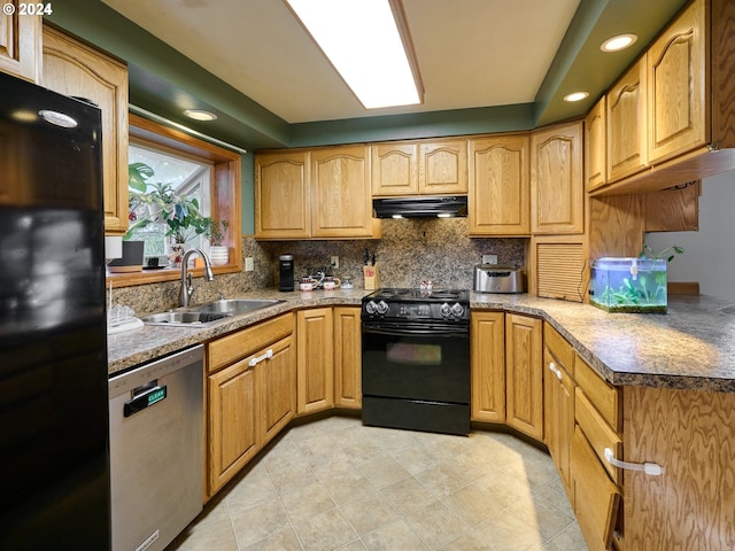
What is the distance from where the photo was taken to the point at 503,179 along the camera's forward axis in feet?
9.25

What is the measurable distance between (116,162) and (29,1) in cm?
62

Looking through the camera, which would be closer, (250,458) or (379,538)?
(379,538)

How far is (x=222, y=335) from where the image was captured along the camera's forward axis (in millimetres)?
1892

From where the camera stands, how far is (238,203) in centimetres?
302

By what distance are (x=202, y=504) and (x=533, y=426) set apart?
1.90 m

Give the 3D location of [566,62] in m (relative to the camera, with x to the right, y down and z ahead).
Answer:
(0.97, -1.03, 1.87)

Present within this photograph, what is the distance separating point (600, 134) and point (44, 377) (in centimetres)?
269

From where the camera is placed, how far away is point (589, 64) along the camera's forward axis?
1.80m

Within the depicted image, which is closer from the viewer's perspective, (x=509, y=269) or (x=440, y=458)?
(x=440, y=458)

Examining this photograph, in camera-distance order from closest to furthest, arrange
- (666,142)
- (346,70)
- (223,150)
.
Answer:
(666,142) → (346,70) → (223,150)

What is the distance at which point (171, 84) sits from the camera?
1918 mm

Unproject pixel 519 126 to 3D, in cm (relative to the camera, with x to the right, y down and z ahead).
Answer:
(109, -106, 275)

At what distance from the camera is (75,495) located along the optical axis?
1.06 m

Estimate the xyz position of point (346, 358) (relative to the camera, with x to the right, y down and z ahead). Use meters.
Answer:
(-0.16, 0.61, 2.81)

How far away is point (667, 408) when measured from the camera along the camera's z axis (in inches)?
44.9

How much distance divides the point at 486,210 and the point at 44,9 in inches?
101

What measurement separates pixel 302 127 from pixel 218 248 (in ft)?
3.88

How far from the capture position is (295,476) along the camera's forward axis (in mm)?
2139

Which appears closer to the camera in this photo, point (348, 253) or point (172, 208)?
point (172, 208)

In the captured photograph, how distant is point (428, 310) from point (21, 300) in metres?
2.12

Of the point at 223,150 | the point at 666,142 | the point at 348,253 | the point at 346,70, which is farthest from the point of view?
the point at 348,253

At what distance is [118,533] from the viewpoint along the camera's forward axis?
4.35 ft
